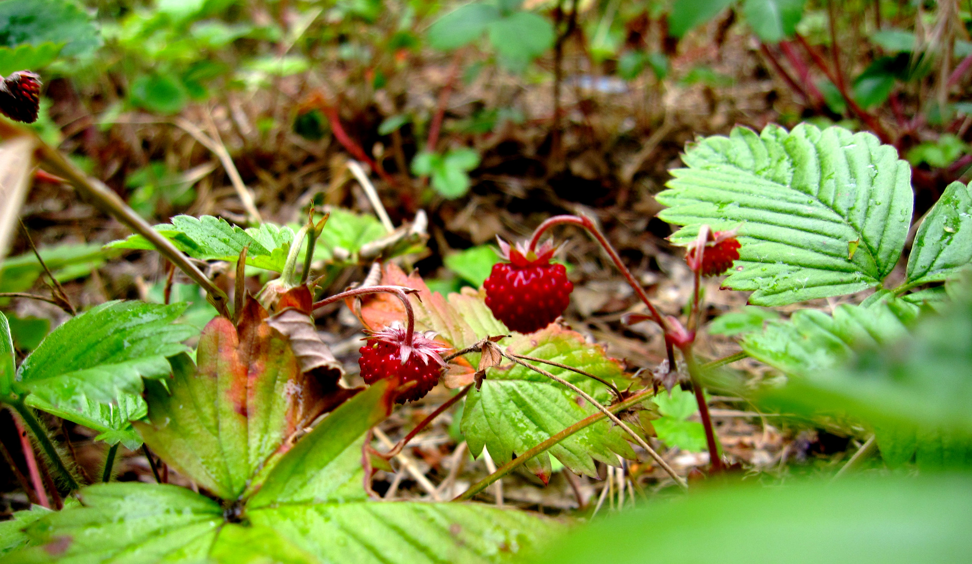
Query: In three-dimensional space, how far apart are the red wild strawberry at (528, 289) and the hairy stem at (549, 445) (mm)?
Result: That's roughly 20 mm.
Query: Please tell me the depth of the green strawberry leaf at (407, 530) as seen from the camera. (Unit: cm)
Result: It's roughly 6.4 cm from the lens.
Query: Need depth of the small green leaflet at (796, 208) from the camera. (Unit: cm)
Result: Maybe 9.5 cm.
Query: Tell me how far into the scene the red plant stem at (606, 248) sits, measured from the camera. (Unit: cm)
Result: Roughly 8.3 cm.
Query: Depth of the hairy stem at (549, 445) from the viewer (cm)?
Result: Roughly 8.2 cm.
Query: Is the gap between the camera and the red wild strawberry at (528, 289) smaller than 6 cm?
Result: No.
